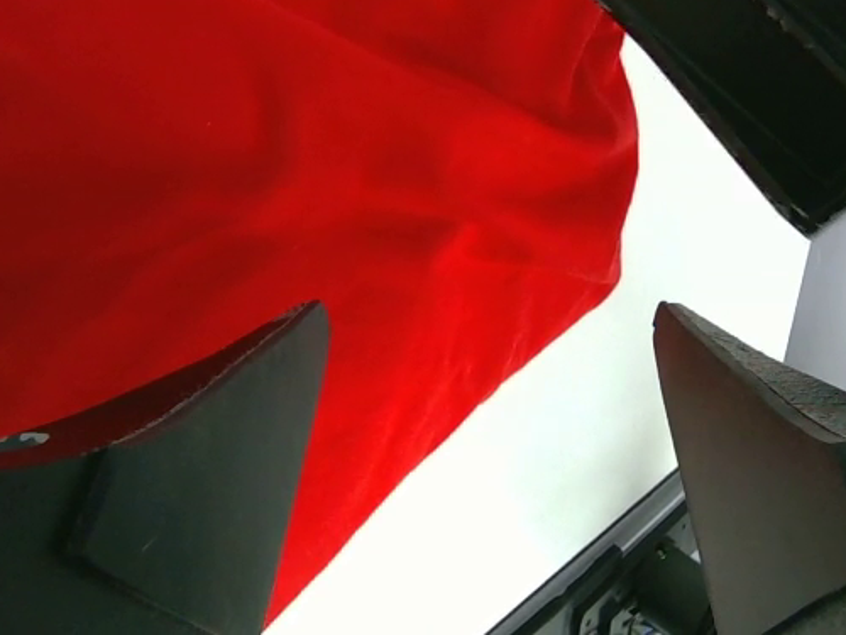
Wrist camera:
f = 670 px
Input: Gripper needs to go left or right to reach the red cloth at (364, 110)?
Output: left
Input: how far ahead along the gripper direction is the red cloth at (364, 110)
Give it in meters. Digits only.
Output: 0.051
